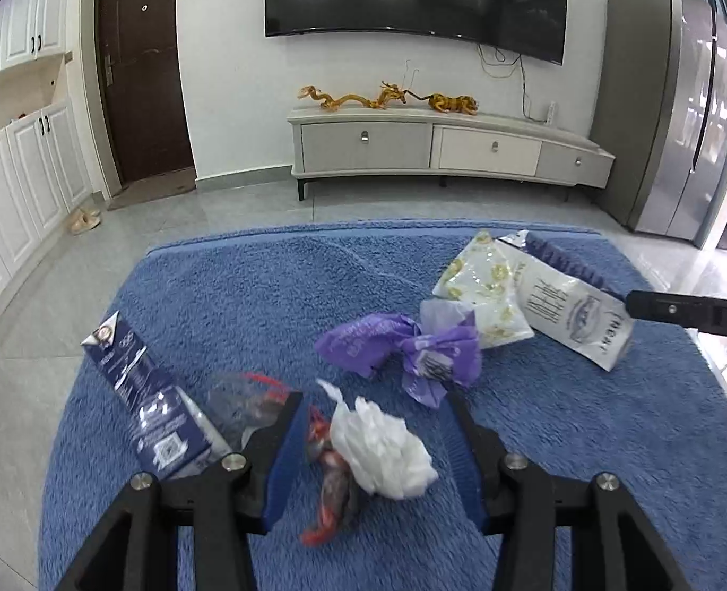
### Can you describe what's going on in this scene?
A dark two-fingered gripper is held over a blue rug scattered with litter, including crumpled wrappers, an empty-looking carton and a wadded white tissue. Behind it is a tiled room with a low cabinet topped by golden animal figures, a wall-mounted screen and a dark brown door.

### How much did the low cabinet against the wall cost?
I can't tell its price from a photo.

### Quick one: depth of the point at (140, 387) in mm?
141 millimetres

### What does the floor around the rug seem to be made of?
Glossy grey tiles, perhaps ceramic or stone.

